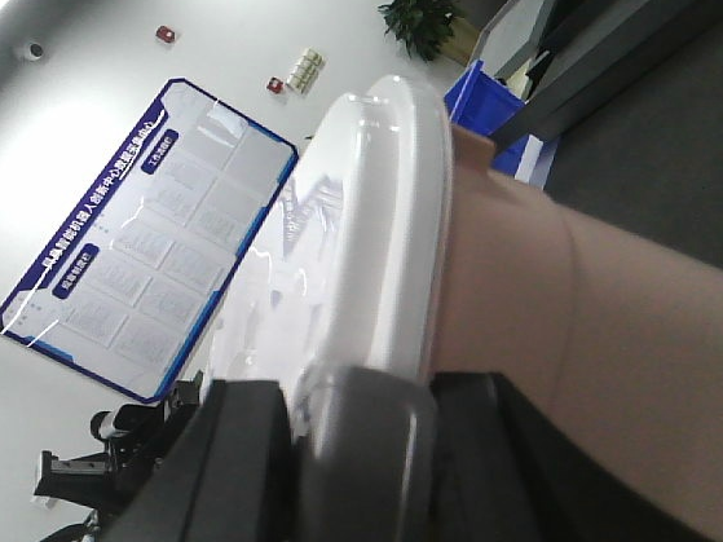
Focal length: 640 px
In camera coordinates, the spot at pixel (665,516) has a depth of 8 centimeters.
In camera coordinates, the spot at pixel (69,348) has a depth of 265 centimeters.
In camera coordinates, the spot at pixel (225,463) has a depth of 9 centimeters.
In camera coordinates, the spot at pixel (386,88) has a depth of 14 centimeters.
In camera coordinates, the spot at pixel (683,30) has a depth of 74 centimeters.
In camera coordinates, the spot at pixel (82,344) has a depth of 266 centimeters.
